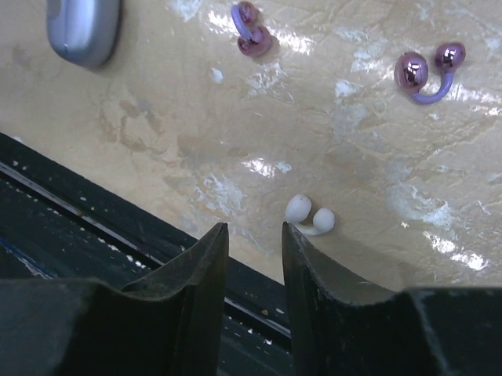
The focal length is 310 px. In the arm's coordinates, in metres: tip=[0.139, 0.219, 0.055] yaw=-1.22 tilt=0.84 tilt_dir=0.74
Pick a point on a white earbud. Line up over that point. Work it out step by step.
White earbud: pixel (299, 207)
Going straight down, the gripper lands at: (283, 213)
Error right in the picture ~ 0.013 m
Error up in the picture ~ 0.006 m
Picture right, in the arm's axes = (cos(yaw), sin(yaw)) = (cos(-1.22), sin(-1.22)) = (0.344, -0.939)
Picture up, in the arm's axes = (-sin(yaw), cos(yaw)) = (0.939, 0.344)
Move = error right * picture right + error up * picture up = 0.013 * (0.344, -0.939) + 0.006 * (0.939, 0.344) = (0.010, -0.010) m
New position = tip + move = (0.139, 0.219) + (0.010, -0.010) = (0.149, 0.209) m
Distance to move = sqrt(0.010**2 + (-0.010)**2) = 0.014 m
Lined up already (within 0.02 m)? 0.014 < 0.02, so yes
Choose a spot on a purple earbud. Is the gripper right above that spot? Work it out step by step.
Purple earbud: pixel (412, 70)
Going straight down, the gripper lands at: (283, 213)
Error right in the picture ~ 0.067 m
Error up in the picture ~ 0.075 m
Picture right, in the arm's axes = (cos(yaw), sin(yaw)) = (cos(-1.22), sin(-1.22)) = (0.344, -0.939)
Picture up, in the arm's axes = (-sin(yaw), cos(yaw)) = (0.939, 0.344)
Move = error right * picture right + error up * picture up = 0.067 * (0.344, -0.939) + 0.075 * (0.939, 0.344) = (0.093, -0.037) m
New position = tip + move = (0.139, 0.219) + (0.093, -0.037) = (0.232, 0.182) m
Distance to move = sqrt(0.093**2 + (-0.037)**2) = 0.100 m
Lined up (within 0.02 m)? 0.100 >= 0.02, so no
